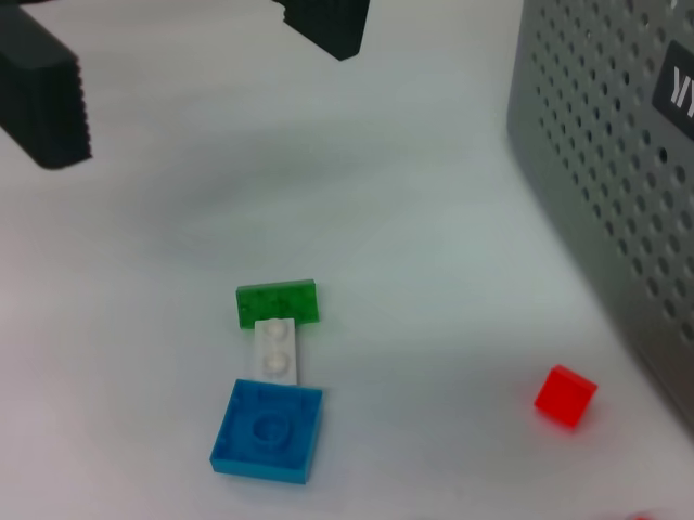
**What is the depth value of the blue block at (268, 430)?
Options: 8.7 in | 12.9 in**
8.7 in

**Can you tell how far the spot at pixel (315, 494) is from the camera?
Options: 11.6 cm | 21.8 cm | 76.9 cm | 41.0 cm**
21.8 cm

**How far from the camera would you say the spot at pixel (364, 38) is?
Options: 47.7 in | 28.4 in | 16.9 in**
16.9 in

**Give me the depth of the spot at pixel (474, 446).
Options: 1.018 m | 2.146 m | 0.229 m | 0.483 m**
0.229 m

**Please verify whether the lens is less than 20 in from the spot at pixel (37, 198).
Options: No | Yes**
Yes

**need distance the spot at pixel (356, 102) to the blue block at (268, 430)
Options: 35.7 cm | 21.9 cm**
21.9 cm

